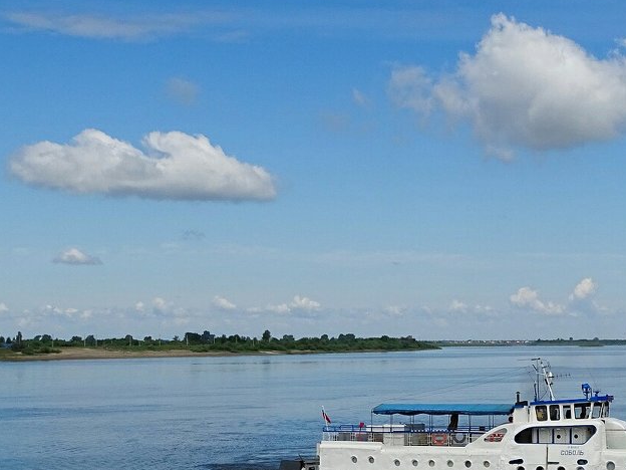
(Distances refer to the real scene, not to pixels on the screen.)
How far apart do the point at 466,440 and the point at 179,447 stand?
25.5 metres

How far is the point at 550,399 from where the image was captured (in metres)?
47.1

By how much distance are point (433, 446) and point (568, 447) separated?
6785mm

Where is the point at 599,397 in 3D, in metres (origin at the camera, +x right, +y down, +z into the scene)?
(13.10, 7.44, 45.40)

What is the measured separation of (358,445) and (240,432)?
2810cm

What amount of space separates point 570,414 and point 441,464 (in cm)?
665

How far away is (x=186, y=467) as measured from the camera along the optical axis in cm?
5858

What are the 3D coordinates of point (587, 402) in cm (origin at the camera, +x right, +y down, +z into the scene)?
(1256, 768, 4548)

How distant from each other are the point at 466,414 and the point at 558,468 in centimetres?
541

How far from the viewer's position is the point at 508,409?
48307 millimetres

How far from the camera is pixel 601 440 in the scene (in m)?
45.4

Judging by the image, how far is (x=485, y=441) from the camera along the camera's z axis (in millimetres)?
47499

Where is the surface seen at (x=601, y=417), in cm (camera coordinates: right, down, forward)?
(1336, 847, 4597)

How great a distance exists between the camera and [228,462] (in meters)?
60.3

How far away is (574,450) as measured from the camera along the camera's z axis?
4551 centimetres

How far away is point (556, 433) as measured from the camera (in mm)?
46120

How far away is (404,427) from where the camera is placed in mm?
50994
